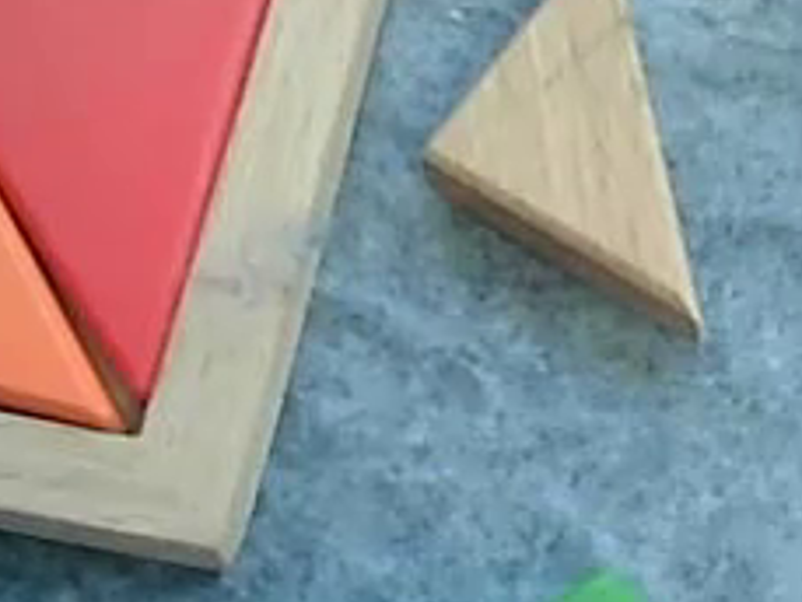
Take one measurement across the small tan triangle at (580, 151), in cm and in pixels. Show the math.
Physical span ≈ 2.3 cm
Opposite edges: (437, 185), (659, 134)
Span in the image = sqrt((659 - 437)^2 + (185 - 134)^2) = 228 px
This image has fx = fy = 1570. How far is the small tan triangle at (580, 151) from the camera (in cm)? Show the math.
Distance from the camera = focal length * physical span / span in the image = 1570 * 2.3 / 228 = 15.8 cm
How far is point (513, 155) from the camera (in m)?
0.160
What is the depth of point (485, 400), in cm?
16.0
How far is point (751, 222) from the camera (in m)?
0.168
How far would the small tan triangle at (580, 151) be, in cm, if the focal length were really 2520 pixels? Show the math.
Distance from the camera = focal length * physical span / span in the image = 2520 * 2.3 / 228 = 25.4 cm
